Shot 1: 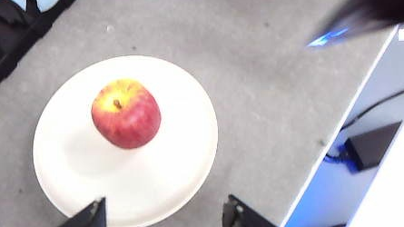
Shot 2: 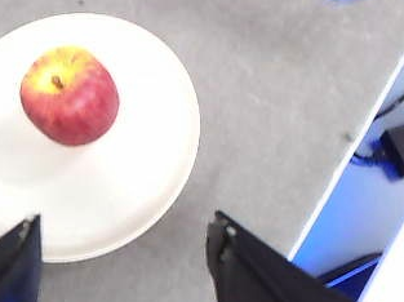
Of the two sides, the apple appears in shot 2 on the left.
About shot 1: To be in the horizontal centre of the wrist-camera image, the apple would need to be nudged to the right.
